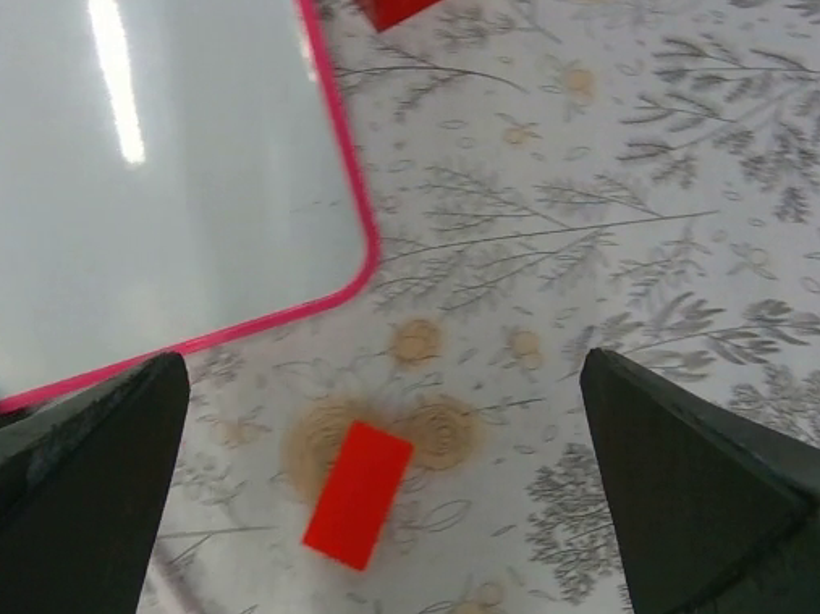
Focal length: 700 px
Is the small red block at pixel (358, 495) found on the right side of the jaws from the camera's view? Reply YES or NO.
=> NO
Measured only along the gripper's pointing direction, how far away from the fingertips is the small red block at pixel (358, 495)? (in centimeters) Digits only.
=> 2.5
